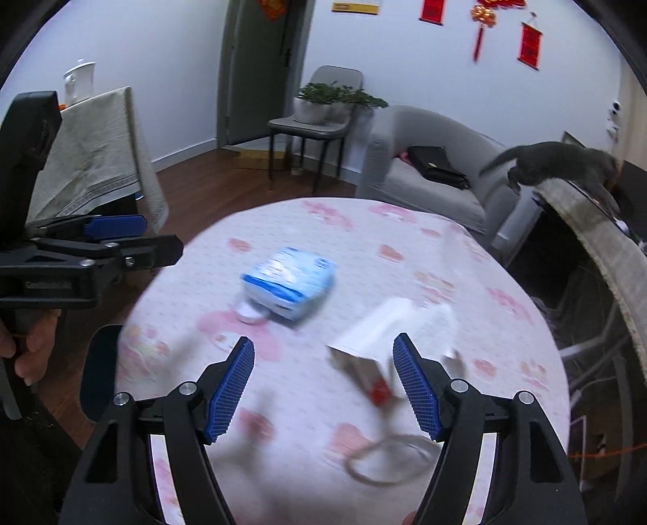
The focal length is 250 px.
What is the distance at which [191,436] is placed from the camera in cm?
5.0

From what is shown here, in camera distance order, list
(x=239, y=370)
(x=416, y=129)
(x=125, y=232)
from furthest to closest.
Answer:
1. (x=416, y=129)
2. (x=125, y=232)
3. (x=239, y=370)

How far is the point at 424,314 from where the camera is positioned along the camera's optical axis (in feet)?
0.517

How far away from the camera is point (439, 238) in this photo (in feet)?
1.044

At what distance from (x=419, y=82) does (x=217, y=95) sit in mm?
1702

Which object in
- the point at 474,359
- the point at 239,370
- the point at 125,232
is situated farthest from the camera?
the point at 474,359

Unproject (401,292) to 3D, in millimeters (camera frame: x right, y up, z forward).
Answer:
(79, -20, 242)

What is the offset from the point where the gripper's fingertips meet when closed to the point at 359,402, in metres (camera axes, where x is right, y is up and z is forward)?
(0.024, -0.055, 0.029)

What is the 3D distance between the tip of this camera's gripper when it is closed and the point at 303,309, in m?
0.063

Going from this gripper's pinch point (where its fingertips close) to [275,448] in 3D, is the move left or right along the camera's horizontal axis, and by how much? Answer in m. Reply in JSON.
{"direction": "left", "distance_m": 0.031}

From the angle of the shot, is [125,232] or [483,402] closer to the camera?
[483,402]

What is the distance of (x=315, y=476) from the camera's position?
0.379 ft

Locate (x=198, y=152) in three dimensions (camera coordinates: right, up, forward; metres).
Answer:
(-1.127, 1.090, 1.856)

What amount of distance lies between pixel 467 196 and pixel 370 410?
1.128 meters

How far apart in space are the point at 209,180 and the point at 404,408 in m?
1.731

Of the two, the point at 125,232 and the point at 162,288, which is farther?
the point at 162,288

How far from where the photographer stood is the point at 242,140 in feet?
7.245

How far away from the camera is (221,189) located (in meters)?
1.404

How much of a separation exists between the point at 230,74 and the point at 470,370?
2.519 metres

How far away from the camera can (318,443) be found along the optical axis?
0.133 meters

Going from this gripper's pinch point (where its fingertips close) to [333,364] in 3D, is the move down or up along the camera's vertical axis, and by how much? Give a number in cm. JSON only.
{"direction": "down", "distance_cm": 3.2}

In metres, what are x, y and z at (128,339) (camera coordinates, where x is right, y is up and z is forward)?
(-0.161, -0.056, 0.154)

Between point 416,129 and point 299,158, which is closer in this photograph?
point 416,129

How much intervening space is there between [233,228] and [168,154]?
198.6cm

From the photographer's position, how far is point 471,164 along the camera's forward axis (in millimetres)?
1037

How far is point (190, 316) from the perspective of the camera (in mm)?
185

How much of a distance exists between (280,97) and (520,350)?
118.60 inches
